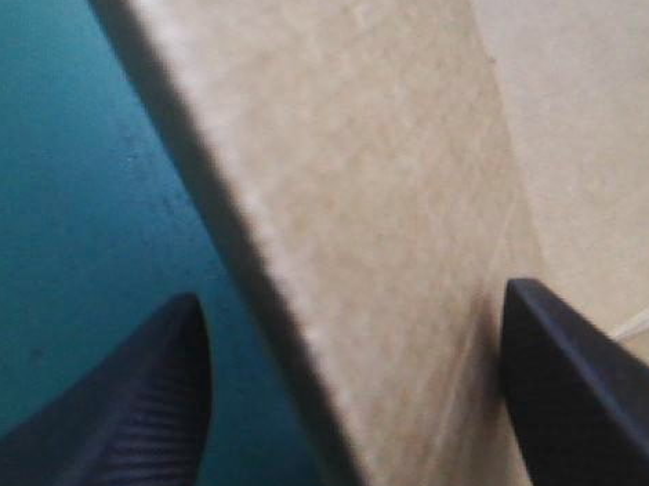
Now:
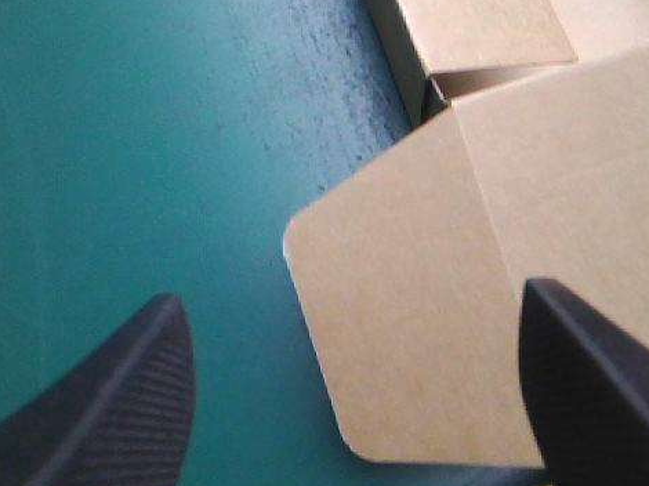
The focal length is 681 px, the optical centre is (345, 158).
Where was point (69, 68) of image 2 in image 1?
out of view
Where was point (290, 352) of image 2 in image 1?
out of view
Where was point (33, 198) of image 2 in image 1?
out of view
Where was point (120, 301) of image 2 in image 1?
out of view
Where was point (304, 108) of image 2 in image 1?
hidden
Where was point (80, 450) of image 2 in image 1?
on the gripper
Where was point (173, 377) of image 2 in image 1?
on the gripper
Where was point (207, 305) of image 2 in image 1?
out of view
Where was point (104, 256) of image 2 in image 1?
out of view
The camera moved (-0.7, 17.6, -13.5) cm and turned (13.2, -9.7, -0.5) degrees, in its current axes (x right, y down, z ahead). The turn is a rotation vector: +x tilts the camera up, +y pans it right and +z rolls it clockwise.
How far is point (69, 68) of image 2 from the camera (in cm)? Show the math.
In image 1: out of view, so can't triangulate
Depth by eye ~ 45.5 cm
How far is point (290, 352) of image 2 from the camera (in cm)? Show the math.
In image 1: out of view, so can't triangulate
Depth by eye ~ 37.8 cm
